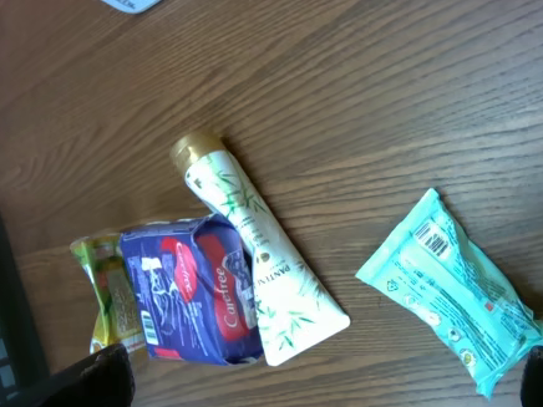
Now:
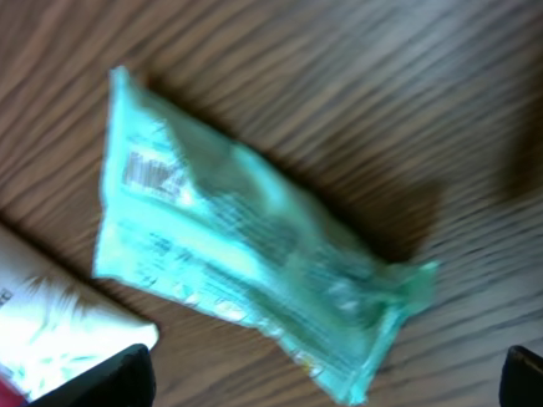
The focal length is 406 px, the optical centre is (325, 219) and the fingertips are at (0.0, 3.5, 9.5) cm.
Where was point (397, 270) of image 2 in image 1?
[540, 322]
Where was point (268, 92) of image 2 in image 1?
[495, 223]
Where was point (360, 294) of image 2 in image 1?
[526, 325]
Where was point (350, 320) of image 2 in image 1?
[516, 336]
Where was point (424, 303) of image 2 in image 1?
out of view
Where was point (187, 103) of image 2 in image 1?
[452, 212]
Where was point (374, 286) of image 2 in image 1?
[532, 324]
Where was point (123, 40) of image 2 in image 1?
[429, 174]
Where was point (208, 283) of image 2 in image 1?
[435, 300]
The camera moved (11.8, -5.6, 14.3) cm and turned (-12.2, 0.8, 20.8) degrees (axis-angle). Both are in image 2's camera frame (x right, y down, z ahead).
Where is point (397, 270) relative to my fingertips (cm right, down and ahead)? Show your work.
Same point in image 1: (540, 322)
Lens distortion: small
Without the rotation = (540, 322) rotated by (12.2, -0.8, -20.8) degrees = (537, 155)
Disparity in x = 537 − 397 = 140 px
Pixels from centre = 537 − 325 = 212 px
Depth = (focal length × move right − pixels from centre × move ahead) ÷ disparity = (406 × 11.8 − 212 × 14.3) ÷ 140 = (4790.8 − 3031.6) ÷ 140 = 1759.2 ÷ 140 = 12.6 cm
Right of the camera = (x − centre x) × depth ÷ focal length = (397 − 325) × 12.6 ÷ 406 = 2.2 cm
Down from the camera = (y − centre y) × depth ÷ focal length = (270 − 219) × 12.6 ÷ 406 = 1.6 cm
From the fingertips = (right, down, depth) − fingertips = (2.2, 1.6, 12.6) − (0.0, 3.5, 9.5) = (2.2, -1.9, 3.1) cm
Between the fingers? no
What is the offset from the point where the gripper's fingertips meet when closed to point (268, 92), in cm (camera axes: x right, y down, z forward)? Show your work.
Same point in image 1: (495, 223)
Lens distortion: small
Without the rotation = (495, 223) rotated by (12.2, -0.8, -20.8) degrees = (469, 75)
Disparity in x = 469 − 268 = 201 px
Pixels from centre = 469 − 325 = 144 px
Depth = (focal length × move right − pixels from centre × move ahead) ÷ disparity = (406 × 11.8 − 144 × 14.3) ÷ 201 = (4790.8 − 2059.2) ÷ 201 = 2731.6 ÷ 201 = 13.6 cm
Right of the camera = (x − centre x) × depth ÷ focal length = (268 − 325) × 13.6 ÷ 406 = -1.9 cm
Down from the camera = (y − centre y) × depth ÷ focal length = (92 − 219) × 13.6 ÷ 406 = -4.3 cm
From the fingertips = (right, down, depth) − fingertips = (-1.9, -4.3, 13.6) − (0.0, 3.5, 9.5) = (-1.9, -7.8, 4.1) cm
Between the fingers? no
